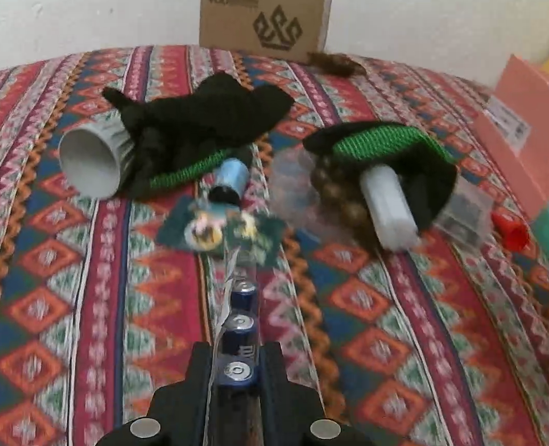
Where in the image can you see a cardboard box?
(264, 18)

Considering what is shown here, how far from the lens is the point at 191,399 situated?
0.080 meters

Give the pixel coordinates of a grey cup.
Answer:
[92,155]

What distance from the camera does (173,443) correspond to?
0.065 m

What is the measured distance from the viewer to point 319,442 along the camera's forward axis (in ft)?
0.211

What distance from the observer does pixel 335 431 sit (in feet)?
0.225

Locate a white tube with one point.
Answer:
(387, 208)

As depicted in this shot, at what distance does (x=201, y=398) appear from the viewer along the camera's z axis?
3.20 inches

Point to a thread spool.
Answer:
(231,179)

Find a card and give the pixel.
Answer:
[219,229]

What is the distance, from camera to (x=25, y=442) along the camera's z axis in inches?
3.74

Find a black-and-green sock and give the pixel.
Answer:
(384,145)

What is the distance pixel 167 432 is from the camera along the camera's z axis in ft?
0.219

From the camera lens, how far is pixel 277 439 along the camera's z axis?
6.8cm
